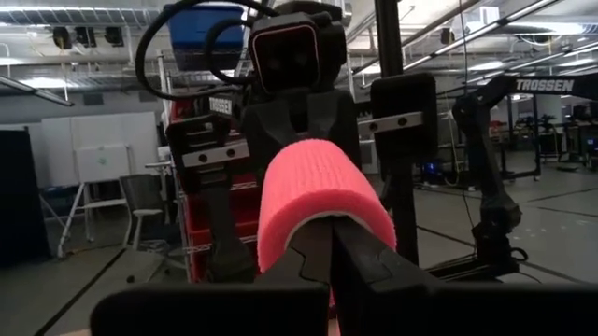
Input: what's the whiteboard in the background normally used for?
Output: It's for writing or drawing notes with dry-erase markers.
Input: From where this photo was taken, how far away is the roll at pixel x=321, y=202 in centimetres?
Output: about 9.1 cm
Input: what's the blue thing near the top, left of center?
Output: a blue plastic bin
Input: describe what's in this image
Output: A wrist camera view of black gripper fingers with a bright pink ribbed sleeve-like object over their tips, facing black Trossen robot arms in a large workshop or lab.
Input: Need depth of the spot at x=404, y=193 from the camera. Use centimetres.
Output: about 59.8 cm
